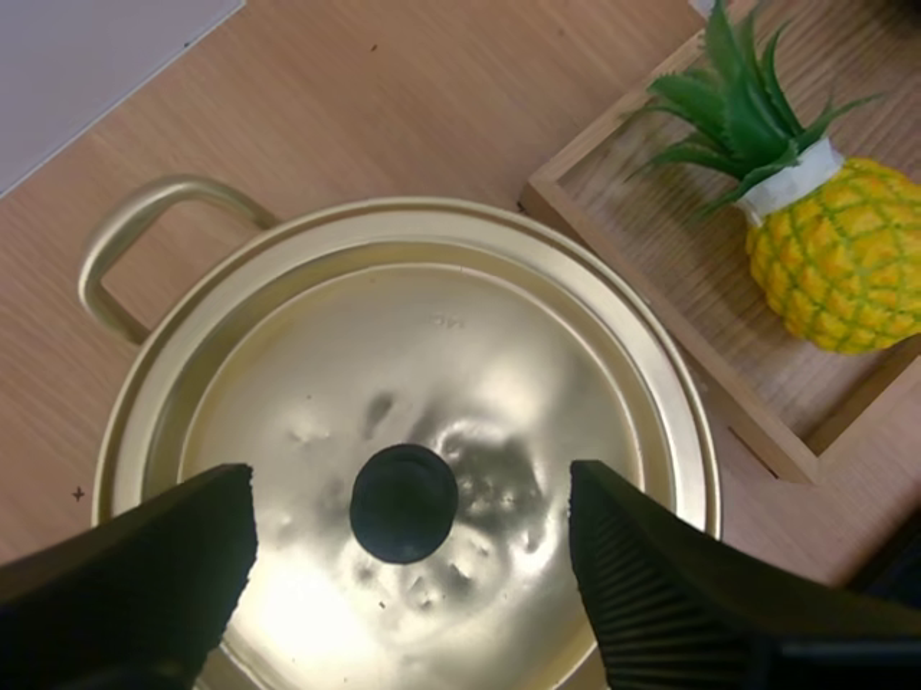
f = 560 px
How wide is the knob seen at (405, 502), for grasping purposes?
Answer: 1.1 inches
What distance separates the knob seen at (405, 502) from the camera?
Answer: 5.1 inches
